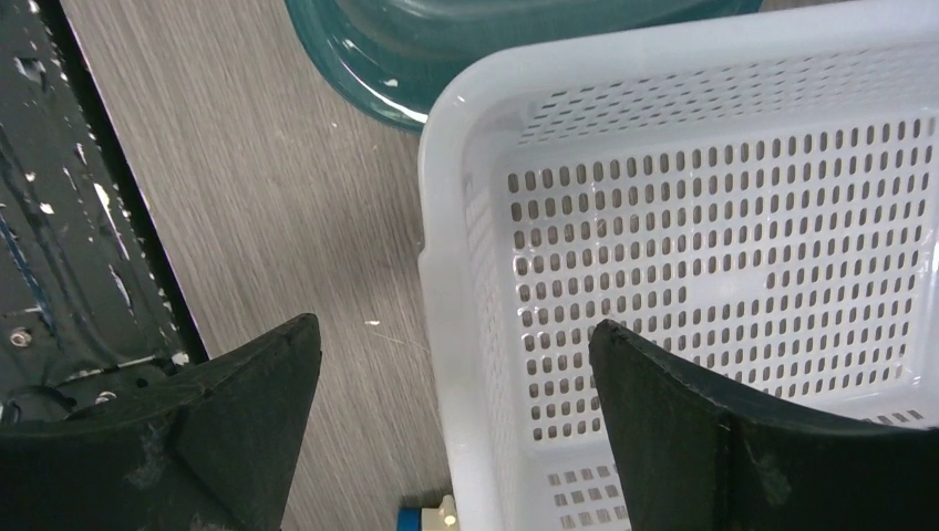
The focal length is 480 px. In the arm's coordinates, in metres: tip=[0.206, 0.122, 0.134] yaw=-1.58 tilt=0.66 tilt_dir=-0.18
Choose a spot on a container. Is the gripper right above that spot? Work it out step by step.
Container: at (679, 170)
Where the gripper would land: (446, 307)
Gap right in the picture ~ 0.146 m
Gap up in the picture ~ 0.045 m
Picture right, in the arm's axes = (cos(yaw), sin(yaw)) = (cos(-1.58), sin(-1.58)) = (-0.009, -1.000)
Picture up, in the arm's axes = (-sin(yaw), cos(yaw)) = (1.000, -0.009)
Move = gap right * picture right + gap up * picture up = 0.146 * (-0.009, -1.000) + 0.045 * (1.000, -0.009) = (0.044, -0.146) m
New position = tip + move = (0.206, 0.122) + (0.044, -0.146) = (0.250, -0.024) m
Distance to move = sqrt(0.044**2 + (-0.146)**2) = 0.152 m
Lined up (within 0.02 m)? 0.152 >= 0.02, so no
